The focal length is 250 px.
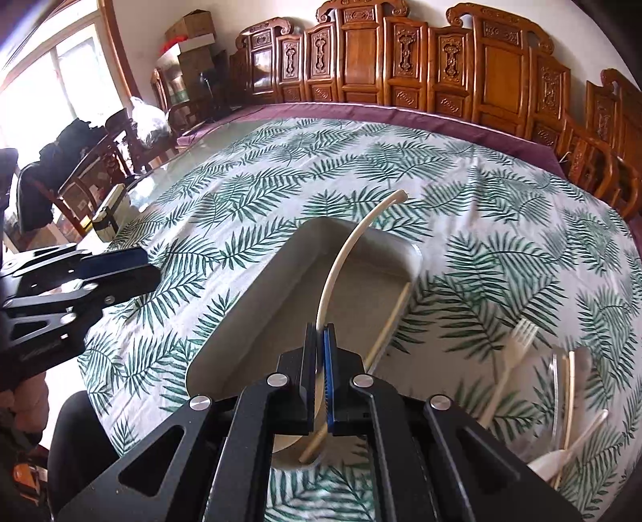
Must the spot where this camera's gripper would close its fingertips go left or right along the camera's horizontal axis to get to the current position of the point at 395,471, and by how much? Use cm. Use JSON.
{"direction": "right", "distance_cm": 1.7}

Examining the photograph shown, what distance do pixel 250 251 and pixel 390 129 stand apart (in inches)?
17.63

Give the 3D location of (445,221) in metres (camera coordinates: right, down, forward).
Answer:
(0.168, -0.066, 0.294)

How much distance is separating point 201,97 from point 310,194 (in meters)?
1.614

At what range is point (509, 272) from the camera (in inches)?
9.09

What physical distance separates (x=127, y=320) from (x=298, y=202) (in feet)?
1.019

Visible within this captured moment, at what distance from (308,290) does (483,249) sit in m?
0.219

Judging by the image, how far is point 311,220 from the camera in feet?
0.806

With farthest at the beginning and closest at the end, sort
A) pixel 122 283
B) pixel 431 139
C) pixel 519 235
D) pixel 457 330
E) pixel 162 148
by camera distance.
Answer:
pixel 162 148 > pixel 431 139 > pixel 519 235 > pixel 457 330 > pixel 122 283

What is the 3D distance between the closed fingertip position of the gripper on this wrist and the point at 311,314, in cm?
11.3

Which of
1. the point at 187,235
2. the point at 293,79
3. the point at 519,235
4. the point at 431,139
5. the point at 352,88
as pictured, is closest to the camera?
the point at 519,235

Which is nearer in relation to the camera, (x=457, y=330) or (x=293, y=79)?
(x=457, y=330)

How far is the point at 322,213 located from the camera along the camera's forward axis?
13.27 inches

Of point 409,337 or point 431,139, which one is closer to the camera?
point 409,337

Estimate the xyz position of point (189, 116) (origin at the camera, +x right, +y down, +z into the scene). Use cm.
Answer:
(-89.3, -105.8, 127.7)

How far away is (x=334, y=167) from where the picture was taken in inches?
16.35

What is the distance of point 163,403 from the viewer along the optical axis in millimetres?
197

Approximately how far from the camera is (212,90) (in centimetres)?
123.0

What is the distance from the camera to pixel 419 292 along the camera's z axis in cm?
23.9

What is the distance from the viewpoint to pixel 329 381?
84mm

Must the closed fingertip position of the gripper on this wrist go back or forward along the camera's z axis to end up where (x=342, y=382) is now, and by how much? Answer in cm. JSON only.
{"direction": "back", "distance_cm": 4.6}

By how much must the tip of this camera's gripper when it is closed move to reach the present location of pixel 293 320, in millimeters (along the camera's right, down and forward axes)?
(-27, 12, 111)

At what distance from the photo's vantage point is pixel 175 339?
0.246m

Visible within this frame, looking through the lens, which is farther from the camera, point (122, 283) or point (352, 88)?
point (352, 88)

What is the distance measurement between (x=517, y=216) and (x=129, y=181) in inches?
57.07

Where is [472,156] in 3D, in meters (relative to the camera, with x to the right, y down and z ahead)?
(0.315, -0.236, 0.398)

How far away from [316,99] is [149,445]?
1551 millimetres
